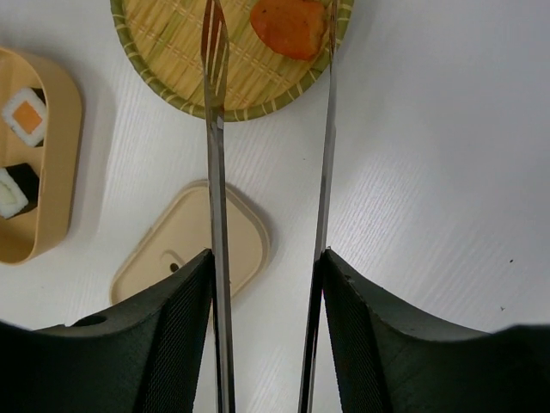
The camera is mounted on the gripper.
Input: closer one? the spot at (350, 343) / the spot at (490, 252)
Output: the spot at (350, 343)
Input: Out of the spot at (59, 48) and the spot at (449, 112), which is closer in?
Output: the spot at (449, 112)
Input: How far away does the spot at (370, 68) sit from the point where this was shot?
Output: roughly 24.6 centimeters
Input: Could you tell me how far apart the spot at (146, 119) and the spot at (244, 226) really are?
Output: roughly 12.6 centimeters
